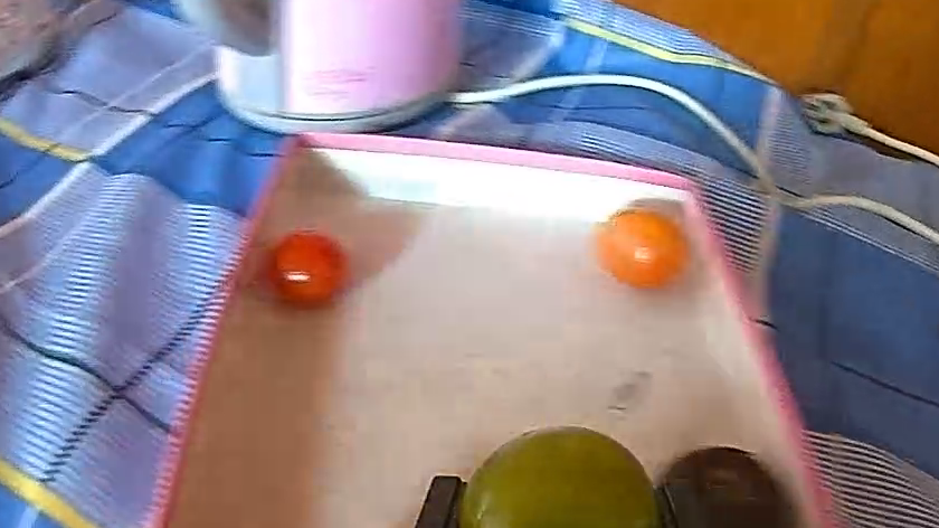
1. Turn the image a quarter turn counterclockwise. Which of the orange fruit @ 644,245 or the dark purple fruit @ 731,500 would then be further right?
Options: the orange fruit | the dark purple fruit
the dark purple fruit
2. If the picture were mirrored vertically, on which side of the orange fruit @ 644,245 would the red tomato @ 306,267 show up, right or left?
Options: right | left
left
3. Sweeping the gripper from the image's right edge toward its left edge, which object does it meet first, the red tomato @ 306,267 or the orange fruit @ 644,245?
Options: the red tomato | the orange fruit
the orange fruit
